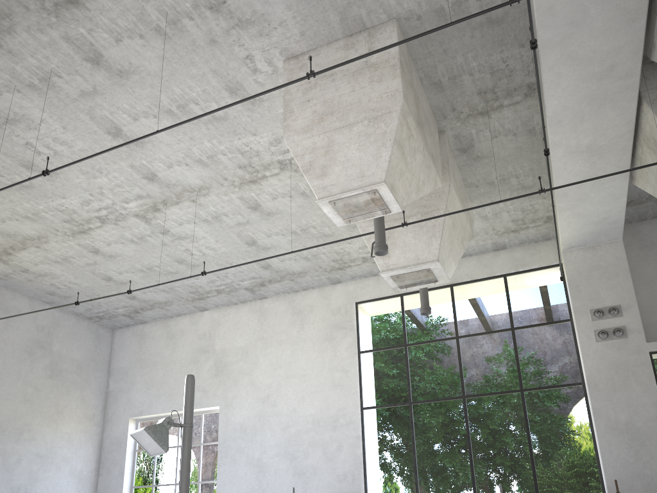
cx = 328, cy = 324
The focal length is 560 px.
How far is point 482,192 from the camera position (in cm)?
1313

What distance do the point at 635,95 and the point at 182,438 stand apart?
31.3 ft

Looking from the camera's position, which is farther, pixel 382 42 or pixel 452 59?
pixel 452 59

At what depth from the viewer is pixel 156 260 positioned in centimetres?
1588

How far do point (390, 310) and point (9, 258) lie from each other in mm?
19446

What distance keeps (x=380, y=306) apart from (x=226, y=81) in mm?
21728

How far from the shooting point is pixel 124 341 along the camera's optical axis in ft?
68.1

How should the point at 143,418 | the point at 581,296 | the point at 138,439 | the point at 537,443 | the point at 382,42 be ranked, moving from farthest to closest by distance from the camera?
the point at 537,443 → the point at 143,418 → the point at 581,296 → the point at 138,439 → the point at 382,42

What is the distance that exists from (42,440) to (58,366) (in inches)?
96.2

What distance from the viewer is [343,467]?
52.1ft

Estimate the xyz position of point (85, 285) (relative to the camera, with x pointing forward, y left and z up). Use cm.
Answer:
(1733, 747, 122)

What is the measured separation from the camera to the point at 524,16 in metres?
8.58

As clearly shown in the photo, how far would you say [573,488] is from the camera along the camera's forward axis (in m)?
25.2

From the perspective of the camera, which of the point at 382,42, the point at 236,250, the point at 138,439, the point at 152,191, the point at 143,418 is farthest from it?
the point at 143,418

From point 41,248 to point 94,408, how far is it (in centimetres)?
680

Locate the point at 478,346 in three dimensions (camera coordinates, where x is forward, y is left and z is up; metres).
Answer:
(33.10, -8.84, -1.26)

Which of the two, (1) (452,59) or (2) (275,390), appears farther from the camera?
(2) (275,390)

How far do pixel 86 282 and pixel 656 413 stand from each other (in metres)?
15.7

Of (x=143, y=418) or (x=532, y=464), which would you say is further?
(x=143, y=418)

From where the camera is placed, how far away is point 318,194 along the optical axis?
319 inches

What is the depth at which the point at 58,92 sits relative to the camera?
9.75m

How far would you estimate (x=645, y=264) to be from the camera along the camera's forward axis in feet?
46.7

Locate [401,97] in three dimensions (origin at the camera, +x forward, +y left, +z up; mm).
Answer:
(8029, -1047, 3233)
